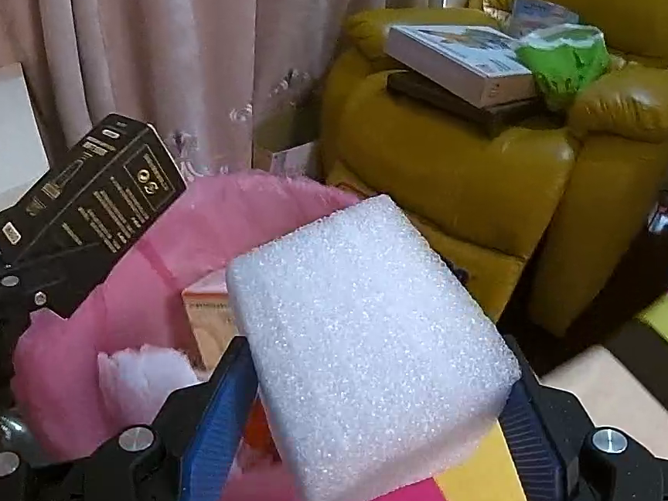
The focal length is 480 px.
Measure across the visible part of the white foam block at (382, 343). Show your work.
Actual size ≈ 5.3 cm
Edge pixels: (263, 398), (475, 301)
Size in pixels = √((475 - 263)² + (398 - 301)²) = 233 px
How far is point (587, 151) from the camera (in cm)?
88.0
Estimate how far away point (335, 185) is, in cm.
125.9
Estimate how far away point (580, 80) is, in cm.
104.1
